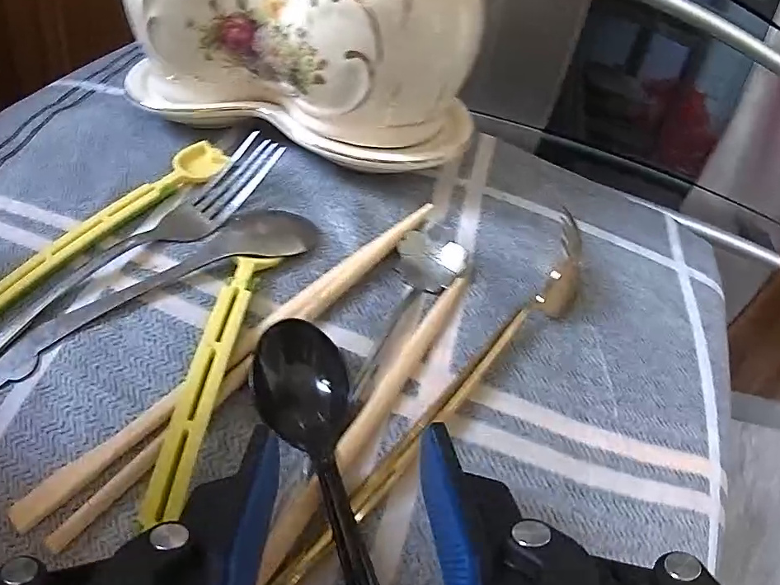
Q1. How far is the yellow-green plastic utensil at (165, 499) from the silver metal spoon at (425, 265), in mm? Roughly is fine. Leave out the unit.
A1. 126

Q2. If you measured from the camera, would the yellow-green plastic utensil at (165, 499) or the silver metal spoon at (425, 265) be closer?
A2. yellow-green plastic utensil

